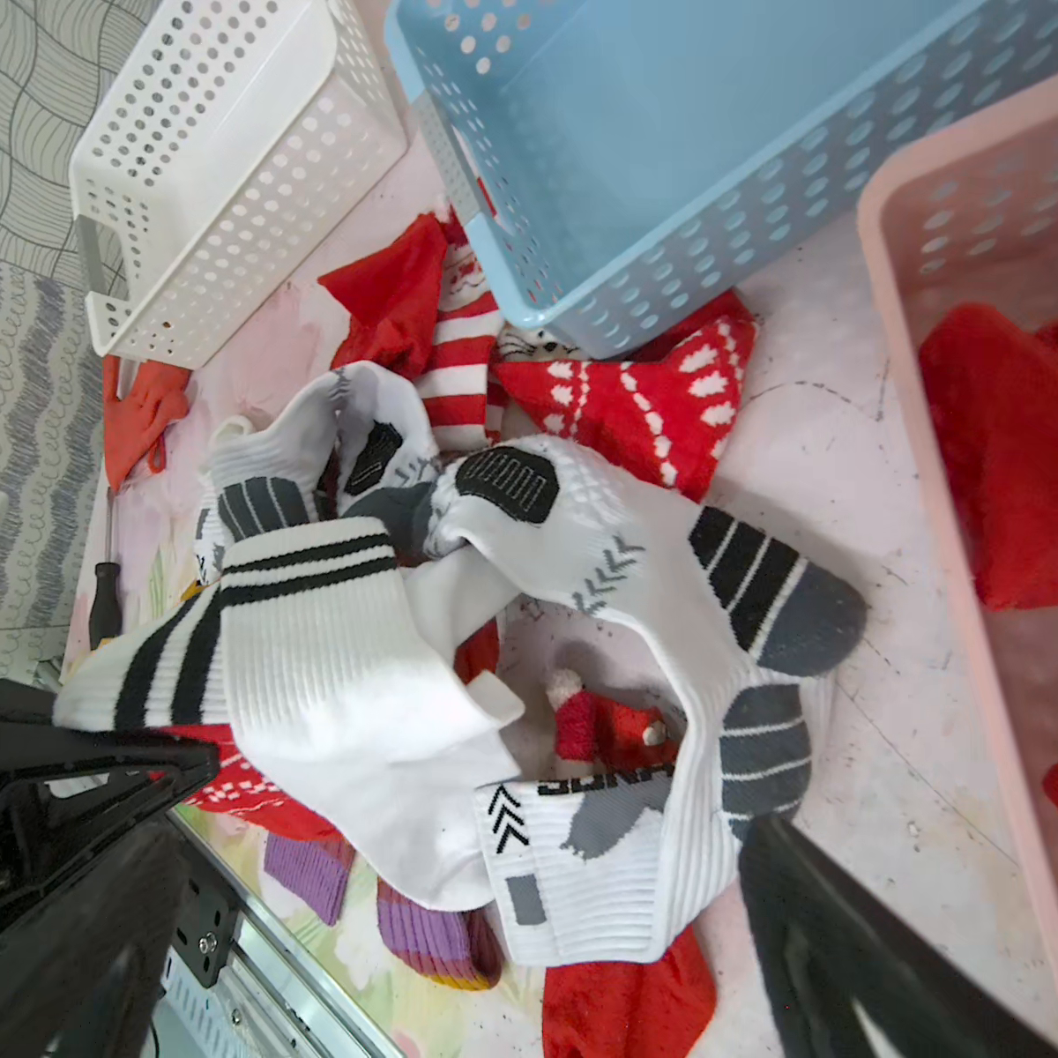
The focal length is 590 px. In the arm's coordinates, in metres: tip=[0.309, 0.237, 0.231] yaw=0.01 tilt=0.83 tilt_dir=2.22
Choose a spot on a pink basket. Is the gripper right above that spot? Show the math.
Pink basket: at (1045, 211)
Where the gripper would land: (679, 728)
Gap right in the picture ≈ 0.122 m
Gap up in the picture ≈ 0.162 m
Picture right, in the arm's axes = (cos(yaw), sin(yaw)) = (cos(0.01), sin(0.01)) = (1.000, 0.010)
Picture up, in the arm's axes = (-sin(yaw), cos(yaw)) = (-0.010, 1.000)
Move = gap right · picture right + gap up · picture up = 0.122 · (1.000, 0.010) + 0.162 · (-0.010, 1.000) = (0.120, 0.163) m
Target = tip + move = (0.309, 0.237) + (0.120, 0.163) = (0.429, 0.400) m
Distance to move = √(0.120² + 0.163²) = 0.202 m
Lined up (within 0.02 m)? 0.202 ≥ 0.02, so no
